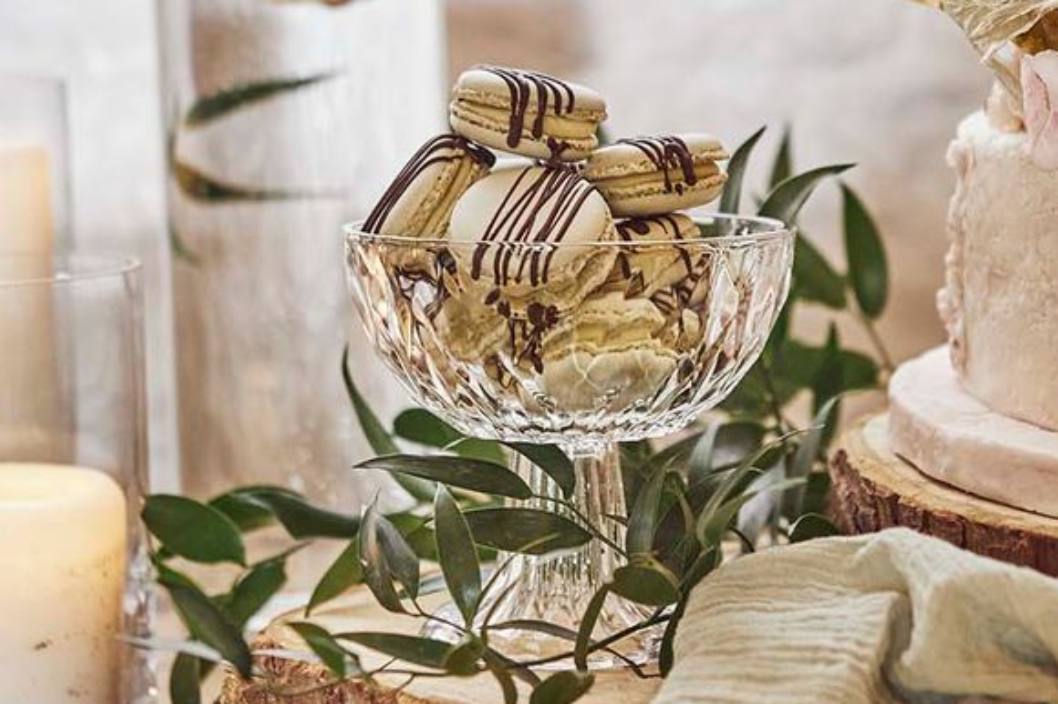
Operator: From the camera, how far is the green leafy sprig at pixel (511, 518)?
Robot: about 880 millimetres
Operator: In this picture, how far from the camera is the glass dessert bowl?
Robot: about 848 millimetres
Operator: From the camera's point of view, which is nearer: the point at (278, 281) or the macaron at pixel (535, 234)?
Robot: the macaron at pixel (535, 234)
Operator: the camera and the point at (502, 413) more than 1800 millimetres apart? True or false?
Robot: false
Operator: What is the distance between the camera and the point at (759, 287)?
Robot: about 880 millimetres
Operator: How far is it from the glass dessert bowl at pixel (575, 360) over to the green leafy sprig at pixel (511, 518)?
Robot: about 57 millimetres
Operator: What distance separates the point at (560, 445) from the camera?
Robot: about 895 millimetres
